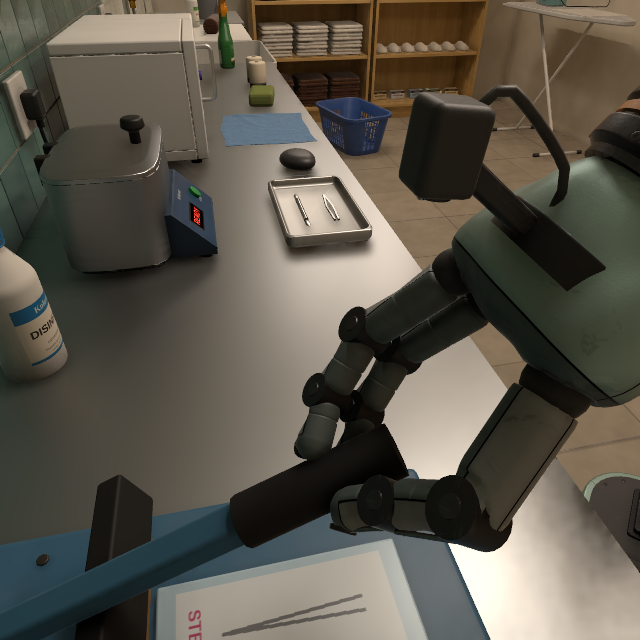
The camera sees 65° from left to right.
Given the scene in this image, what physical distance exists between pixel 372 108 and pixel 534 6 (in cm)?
126.8

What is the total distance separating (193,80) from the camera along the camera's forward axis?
90.7cm

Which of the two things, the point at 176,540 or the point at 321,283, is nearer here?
the point at 176,540

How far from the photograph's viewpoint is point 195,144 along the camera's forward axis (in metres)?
0.974

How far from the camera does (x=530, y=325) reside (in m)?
0.153

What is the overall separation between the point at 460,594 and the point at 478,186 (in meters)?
0.265

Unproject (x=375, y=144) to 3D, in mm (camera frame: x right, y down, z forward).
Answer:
(398, -1258, 3625)

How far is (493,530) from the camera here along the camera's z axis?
157mm

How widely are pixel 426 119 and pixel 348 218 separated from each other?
67.7 centimetres

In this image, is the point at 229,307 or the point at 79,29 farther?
the point at 79,29

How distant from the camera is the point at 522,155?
3656 mm

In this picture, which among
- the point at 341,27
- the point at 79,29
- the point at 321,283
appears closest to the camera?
the point at 321,283

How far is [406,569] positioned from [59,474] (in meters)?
0.292

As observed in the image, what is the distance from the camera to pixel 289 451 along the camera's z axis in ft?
1.450

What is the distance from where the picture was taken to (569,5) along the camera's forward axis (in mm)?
3551

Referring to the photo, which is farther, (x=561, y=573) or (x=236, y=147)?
(x=236, y=147)

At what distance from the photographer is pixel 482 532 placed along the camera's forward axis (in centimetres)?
15.5

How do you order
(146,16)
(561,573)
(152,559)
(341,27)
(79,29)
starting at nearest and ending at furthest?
1. (152,559)
2. (561,573)
3. (79,29)
4. (146,16)
5. (341,27)

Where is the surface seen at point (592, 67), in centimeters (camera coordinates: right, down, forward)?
(198.5, -183.9, 368.4)

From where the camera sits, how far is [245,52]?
2.385 metres

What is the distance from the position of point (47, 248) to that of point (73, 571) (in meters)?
0.543

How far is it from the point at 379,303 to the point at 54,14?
3.977 feet

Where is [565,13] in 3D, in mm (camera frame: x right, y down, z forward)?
(1531, -1912, 3154)
